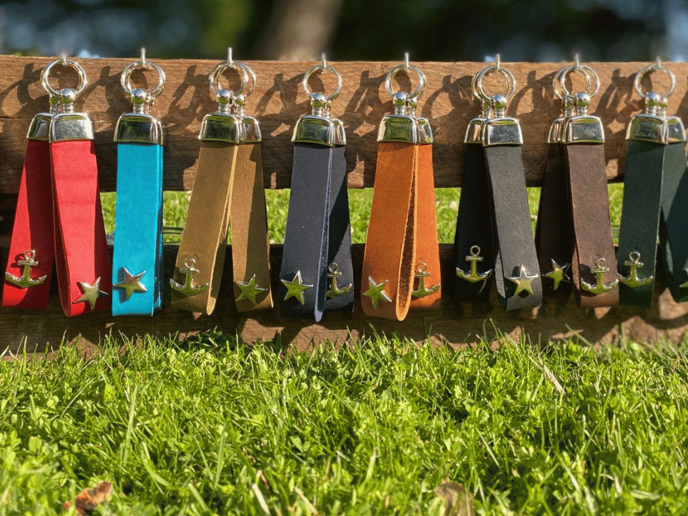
End to end, the leather strap loop at (79, 229) spans about 3.1 inches.
In the real world, the longest dimension of the grey leather keychain at (497, 209) is about 4.8 inches.
At its longest, the tan leather keychain at (222, 207) measures roughly 4.9 inches.
Side to side, the width of the black leather keychain at (318, 214) is about 1.1 inches.
The span of the brown leather keychain at (403, 212) from edge to edge is 1.2 inches.
Side to side, the width of the leather strap loop at (79, 229) is about 0.8 inches.
Tip to tip, the turquoise leather keychain at (140, 201) measures about 4.9 inches.
